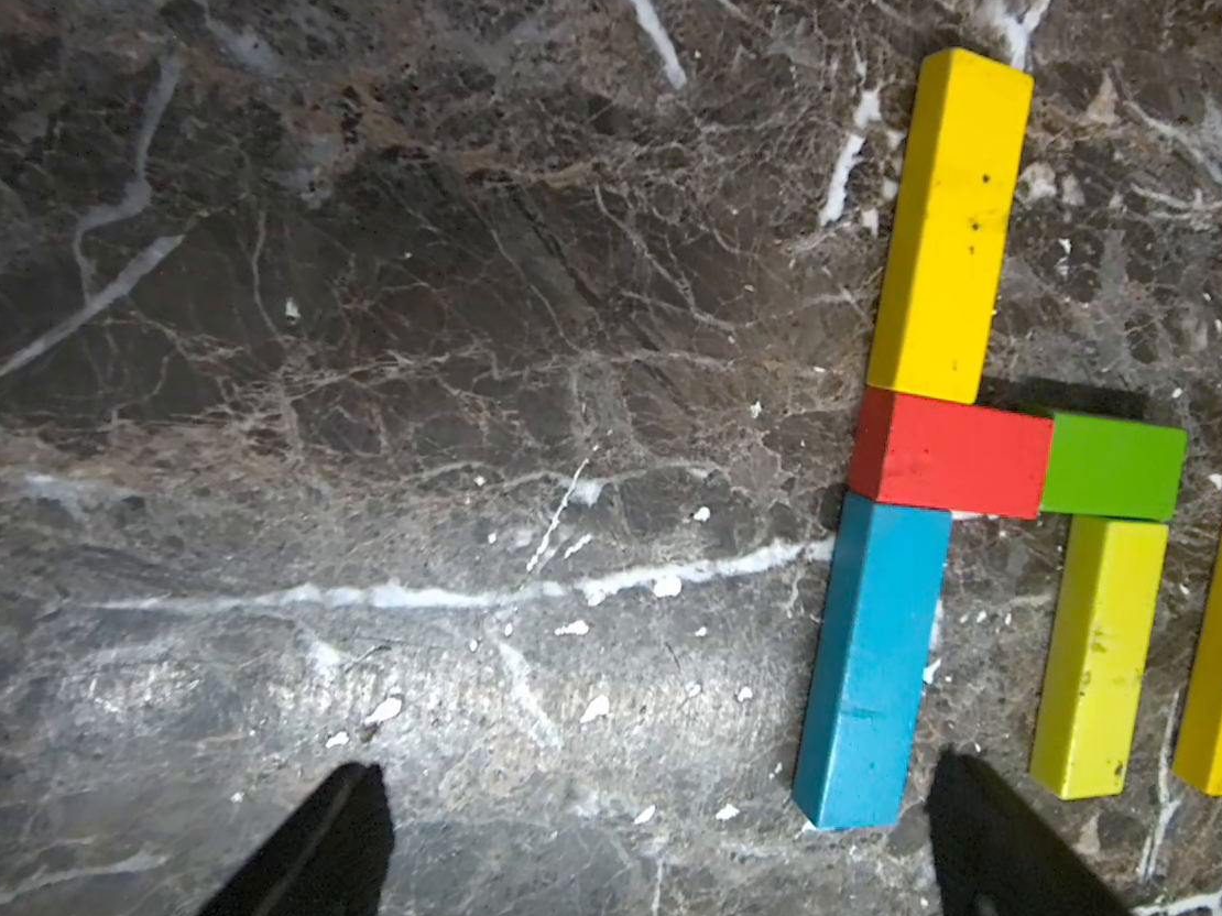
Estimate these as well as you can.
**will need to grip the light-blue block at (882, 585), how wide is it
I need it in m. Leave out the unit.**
0.032

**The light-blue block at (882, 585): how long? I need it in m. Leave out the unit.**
0.088

